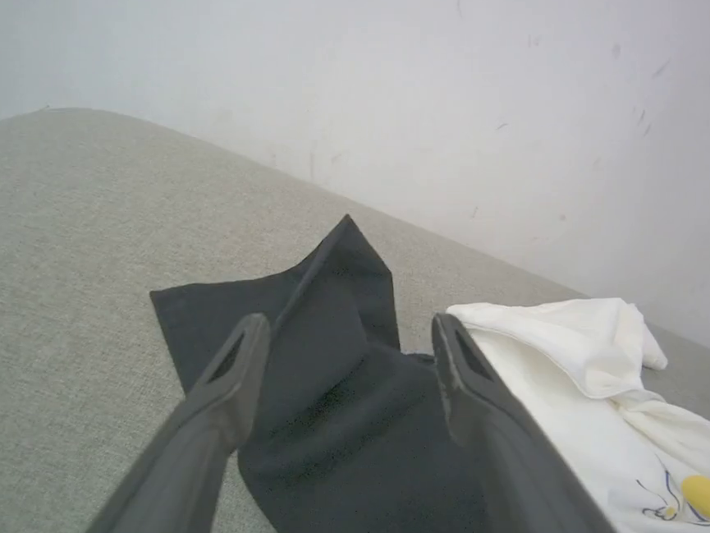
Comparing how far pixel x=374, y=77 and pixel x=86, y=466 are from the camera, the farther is pixel x=374, y=77.
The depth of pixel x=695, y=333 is 69 centimetres.
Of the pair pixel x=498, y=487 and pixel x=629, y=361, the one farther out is pixel x=629, y=361.
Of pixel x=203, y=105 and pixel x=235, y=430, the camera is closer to pixel x=235, y=430.
